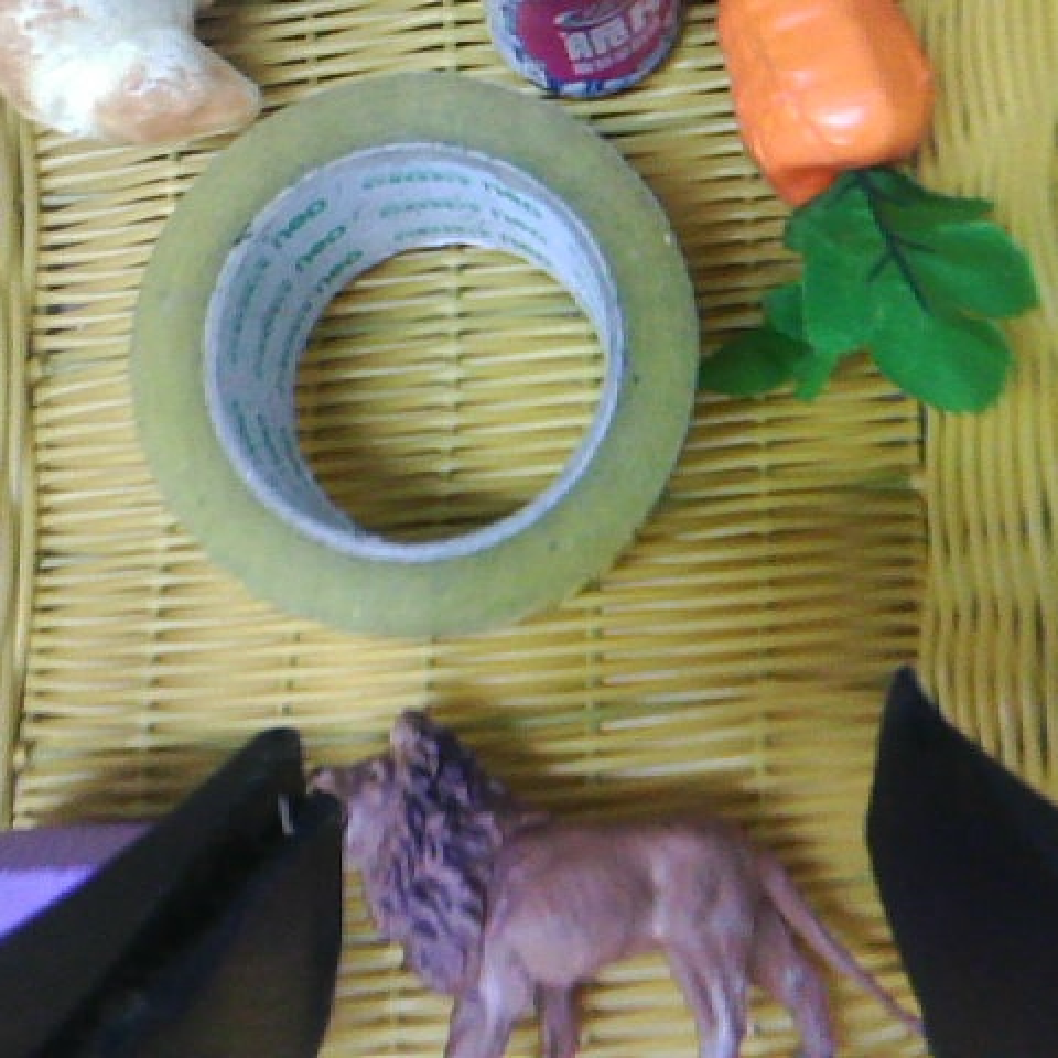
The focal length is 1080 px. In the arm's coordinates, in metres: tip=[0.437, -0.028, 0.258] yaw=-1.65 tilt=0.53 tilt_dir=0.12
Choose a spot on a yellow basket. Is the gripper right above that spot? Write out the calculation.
Yellow basket: at (1050, 549)
Where the gripper would land: (667, 733)
Offset right in the picture ~ 0.076 m
Offset up in the picture ~ 0.035 m
Picture right, in the arm's axes = (cos(yaw), sin(yaw)) = (cos(-1.65), sin(-1.65)) = (-0.079, -0.997)
Picture up, in the arm's axes = (-sin(yaw), cos(yaw)) = (0.997, -0.079)
Move = offset right * picture right + offset up * picture up = 0.076 * (-0.079, -0.997) + 0.035 * (0.997, -0.079) = (0.029, -0.079) m
Goal = tip + move = (0.437, -0.028) + (0.029, -0.079) = (0.466, -0.107) m
Length of the move = sqrt(0.029**2 + (-0.079)**2) = 0.084 m
Lined up (within 0.02 m)? 0.084 >= 0.02, so no
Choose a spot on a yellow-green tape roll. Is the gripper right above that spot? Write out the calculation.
Yellow-green tape roll: at (384, 166)
Where the gripper would land: (667, 733)
Offset right in the picture ~ -0.050 m
Offset up in the picture ~ 0.115 m
Picture right, in the arm's axes = (cos(yaw), sin(yaw)) = (cos(-1.65), sin(-1.65)) = (-0.079, -0.997)
Picture up, in the arm's axes = (-sin(yaw), cos(yaw)) = (0.997, -0.079)
Move = offset right * picture right + offset up * picture up = -0.050 * (-0.079, -0.997) + 0.115 * (0.997, -0.079) = (0.119, 0.041) m
Goal = tip + move = (0.437, -0.028) + (0.119, 0.041) = (0.556, 0.013) m
Length of the move = sqrt(0.119**2 + 0.041**2) = 0.126 m
Lined up (within 0.02 m)? 0.126 >= 0.02, so no
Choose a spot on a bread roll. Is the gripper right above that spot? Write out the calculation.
Bread roll: at (120, 71)
Where the gripper would land: (667, 733)
Offset right in the picture ~ -0.111 m
Offset up in the picture ~ 0.145 m
Picture right, in the arm's axes = (cos(yaw), sin(yaw)) = (cos(-1.65), sin(-1.65)) = (-0.079, -0.997)
Picture up, in the arm's axes = (-sin(yaw), cos(yaw)) = (0.997, -0.079)
Move = offset right * picture right + offset up * picture up = -0.111 * (-0.079, -0.997) + 0.145 * (0.997, -0.079) = (0.153, 0.099) m
Goal = tip + move = (0.437, -0.028) + (0.153, 0.099) = (0.590, 0.071) m
Length of the move = sqrt(0.153**2 + 0.099**2) = 0.182 m
Lined up (within 0.02 m)? 0.182 >= 0.02, so no
